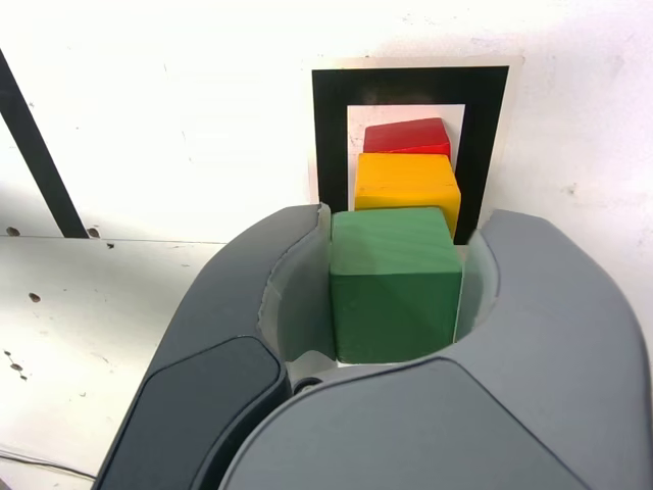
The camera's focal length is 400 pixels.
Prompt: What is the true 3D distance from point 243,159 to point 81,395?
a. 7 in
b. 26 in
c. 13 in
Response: c

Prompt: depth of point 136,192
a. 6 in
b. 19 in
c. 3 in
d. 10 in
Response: d

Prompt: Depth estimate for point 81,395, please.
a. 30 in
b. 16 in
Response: b

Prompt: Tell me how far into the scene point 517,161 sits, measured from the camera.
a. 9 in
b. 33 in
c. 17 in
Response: a

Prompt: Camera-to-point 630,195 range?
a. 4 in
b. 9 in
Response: b

